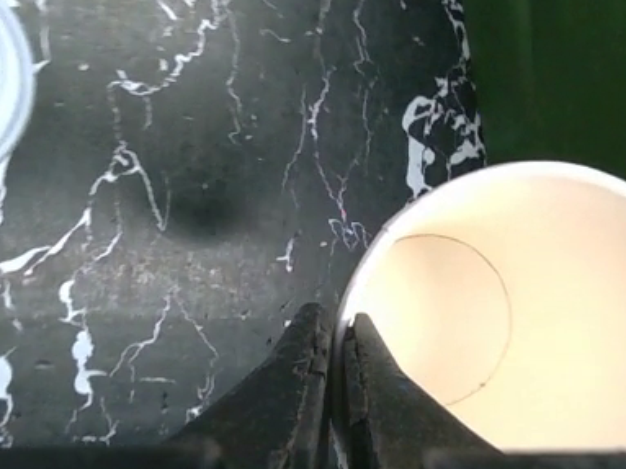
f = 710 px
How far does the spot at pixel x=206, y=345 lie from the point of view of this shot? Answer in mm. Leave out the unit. 334
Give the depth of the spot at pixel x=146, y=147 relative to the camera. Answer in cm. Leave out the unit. 30
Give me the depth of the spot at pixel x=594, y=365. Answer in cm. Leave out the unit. 18
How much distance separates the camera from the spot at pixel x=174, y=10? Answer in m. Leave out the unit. 0.30
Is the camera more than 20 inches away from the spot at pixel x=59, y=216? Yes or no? no
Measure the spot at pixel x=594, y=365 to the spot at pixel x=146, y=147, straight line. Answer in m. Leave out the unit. 0.20
